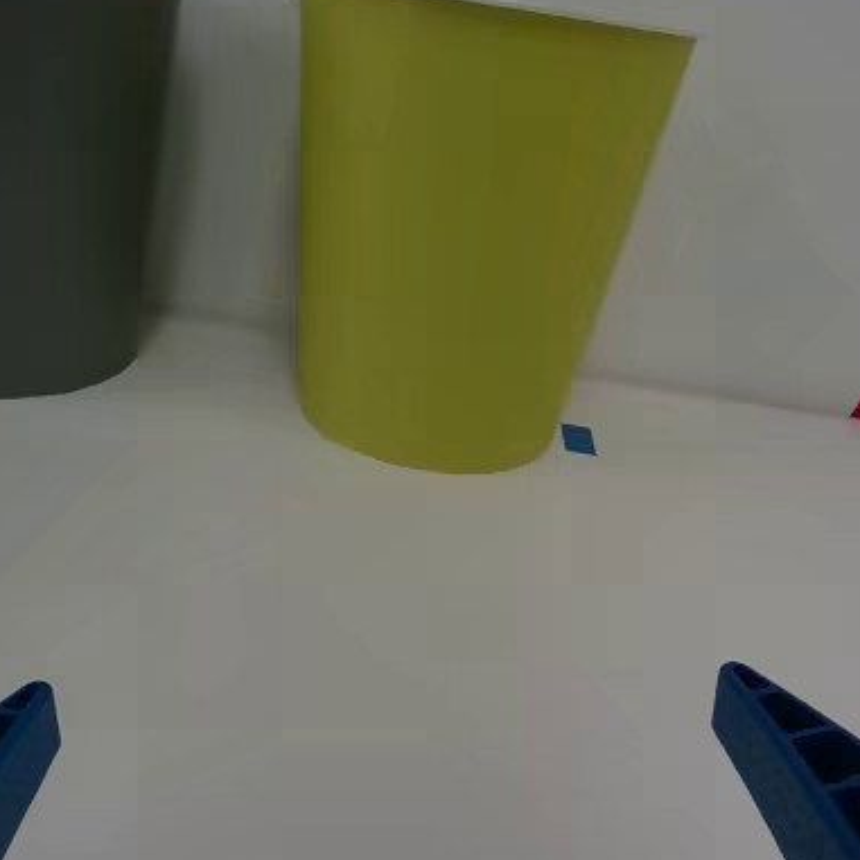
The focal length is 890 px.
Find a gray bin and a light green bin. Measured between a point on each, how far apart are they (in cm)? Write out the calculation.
Gray bin: pixel (7, 145), depth ≈ 41.3 cm
Light green bin: pixel (461, 224), depth ≈ 40.4 cm
Offset across the image ≈ 21.6 cm
Depth offset = 41.3 - 40.4 = 0.9 cm
Distance = √(offset across the image² + depth offset²) = √(21.6² + 0.9²) = 21.6 cm
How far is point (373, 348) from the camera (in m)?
0.450
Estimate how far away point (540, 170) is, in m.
0.390
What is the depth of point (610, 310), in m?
0.616
